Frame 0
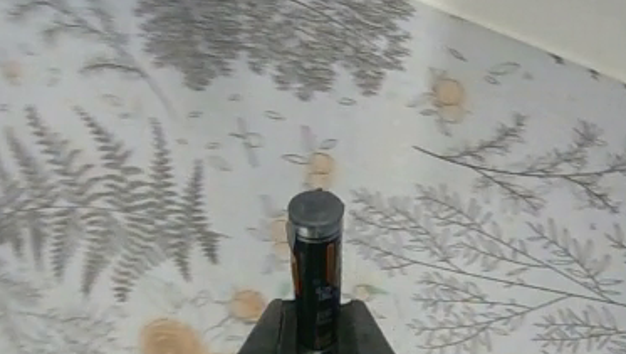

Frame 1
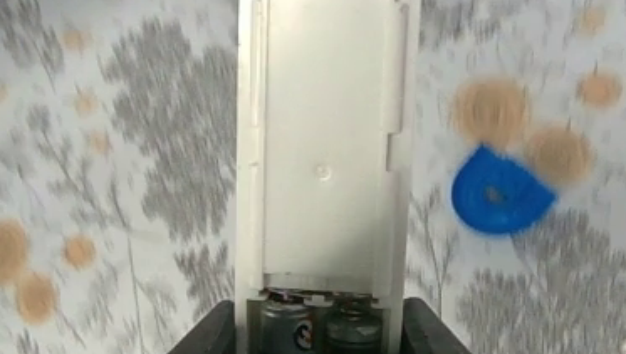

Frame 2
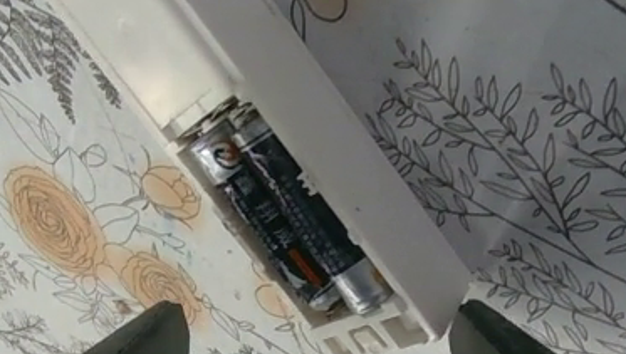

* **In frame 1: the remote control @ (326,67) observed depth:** 12cm
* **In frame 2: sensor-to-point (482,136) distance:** 13cm
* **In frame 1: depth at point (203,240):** 41cm
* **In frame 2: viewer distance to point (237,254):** 19cm
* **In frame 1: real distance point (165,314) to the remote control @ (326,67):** 32cm
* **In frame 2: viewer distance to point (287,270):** 15cm
